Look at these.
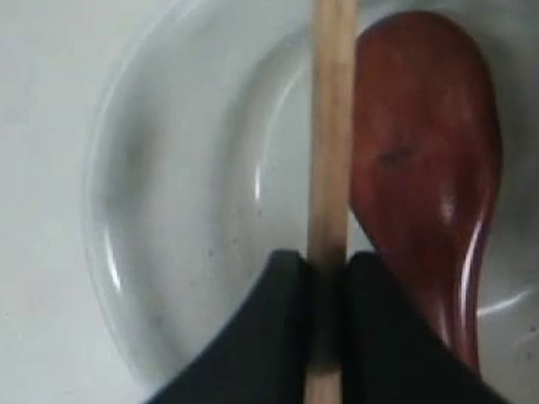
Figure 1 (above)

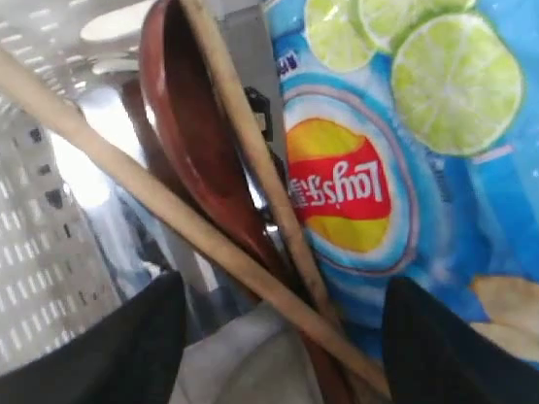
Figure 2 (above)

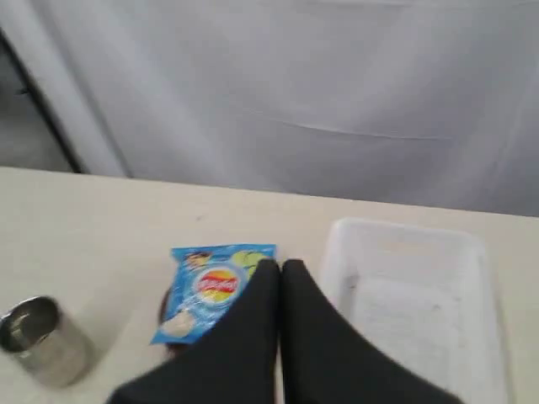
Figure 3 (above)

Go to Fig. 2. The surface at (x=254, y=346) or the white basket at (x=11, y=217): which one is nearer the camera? white basket at (x=11, y=217)
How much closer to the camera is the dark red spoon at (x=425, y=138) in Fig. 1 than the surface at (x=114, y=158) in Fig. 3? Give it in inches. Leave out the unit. 40.7
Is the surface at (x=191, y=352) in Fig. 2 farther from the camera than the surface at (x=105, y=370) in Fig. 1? no
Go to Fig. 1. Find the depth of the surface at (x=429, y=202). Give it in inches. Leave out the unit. 5.6
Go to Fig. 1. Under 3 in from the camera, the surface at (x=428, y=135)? no
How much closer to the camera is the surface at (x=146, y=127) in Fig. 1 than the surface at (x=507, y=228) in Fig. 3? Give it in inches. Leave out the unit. 15.3
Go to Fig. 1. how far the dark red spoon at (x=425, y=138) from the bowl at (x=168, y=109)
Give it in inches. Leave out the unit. 2.1
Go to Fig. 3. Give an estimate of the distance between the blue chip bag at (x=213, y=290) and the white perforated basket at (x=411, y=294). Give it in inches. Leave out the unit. 9.0
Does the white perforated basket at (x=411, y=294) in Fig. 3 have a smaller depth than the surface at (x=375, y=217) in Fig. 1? no
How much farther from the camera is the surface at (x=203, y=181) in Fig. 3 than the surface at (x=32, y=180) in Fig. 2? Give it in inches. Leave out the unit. 40.8
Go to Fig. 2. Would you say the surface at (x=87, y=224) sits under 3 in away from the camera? no
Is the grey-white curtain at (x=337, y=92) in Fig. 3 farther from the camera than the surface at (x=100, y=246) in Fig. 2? yes
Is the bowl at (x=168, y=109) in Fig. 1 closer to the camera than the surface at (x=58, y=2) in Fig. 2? no
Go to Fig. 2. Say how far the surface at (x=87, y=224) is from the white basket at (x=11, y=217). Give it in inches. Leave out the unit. 0.9
